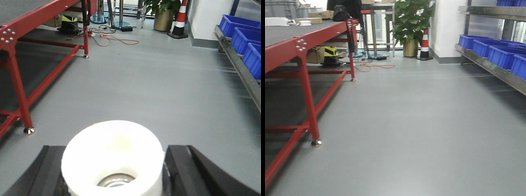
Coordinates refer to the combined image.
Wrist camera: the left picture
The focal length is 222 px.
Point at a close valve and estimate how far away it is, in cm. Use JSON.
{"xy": [112, 166], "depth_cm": 11.8}
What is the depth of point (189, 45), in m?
3.040
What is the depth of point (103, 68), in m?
2.467
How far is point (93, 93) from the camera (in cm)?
207.6
